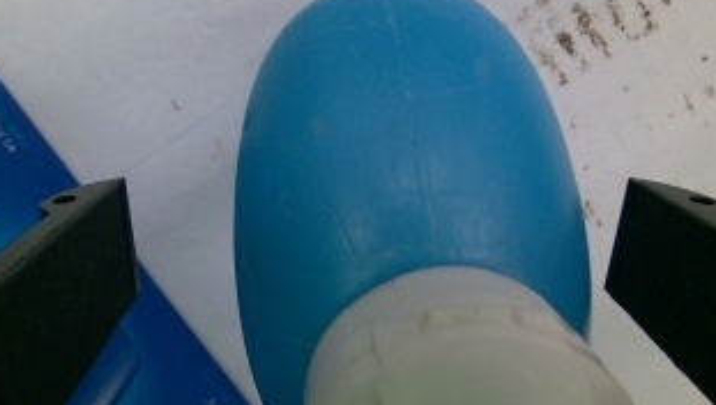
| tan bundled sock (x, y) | Not in this picture |
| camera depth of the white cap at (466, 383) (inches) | 2 |
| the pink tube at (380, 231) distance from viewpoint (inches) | Not in the image |
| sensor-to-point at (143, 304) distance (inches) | 9 |
